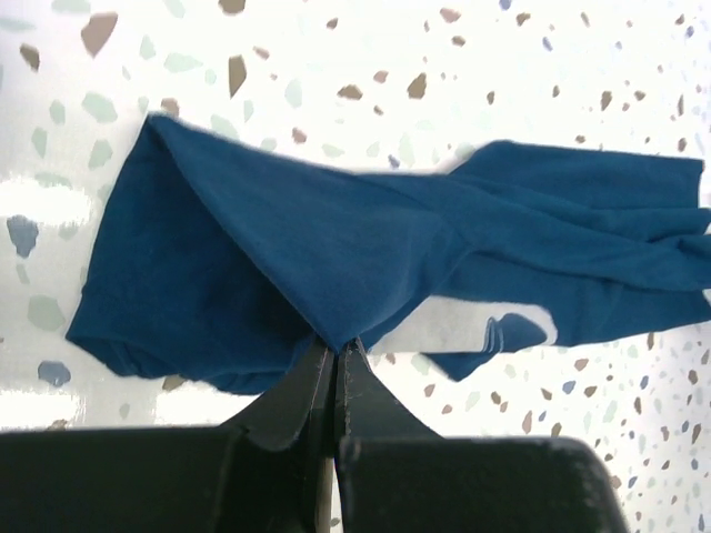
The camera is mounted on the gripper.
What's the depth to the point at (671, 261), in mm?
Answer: 435 mm
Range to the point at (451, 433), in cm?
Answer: 34.2 cm
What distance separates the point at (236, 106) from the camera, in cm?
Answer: 26.7 cm
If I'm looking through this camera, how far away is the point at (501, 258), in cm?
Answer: 33.2 cm
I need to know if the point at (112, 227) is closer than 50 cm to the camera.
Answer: yes
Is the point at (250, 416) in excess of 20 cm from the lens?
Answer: no
